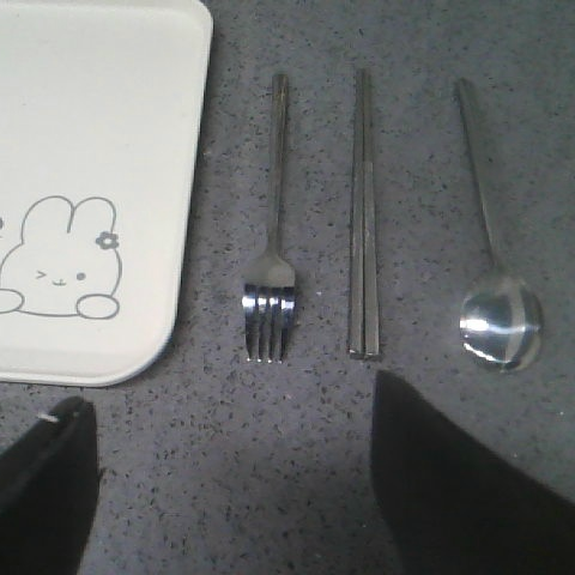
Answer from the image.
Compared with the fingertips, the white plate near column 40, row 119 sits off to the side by 0.11 m left.
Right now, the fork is 0.17 m from the gripper tips.
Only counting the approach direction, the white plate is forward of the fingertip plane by 0.25 m.
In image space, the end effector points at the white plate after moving up.
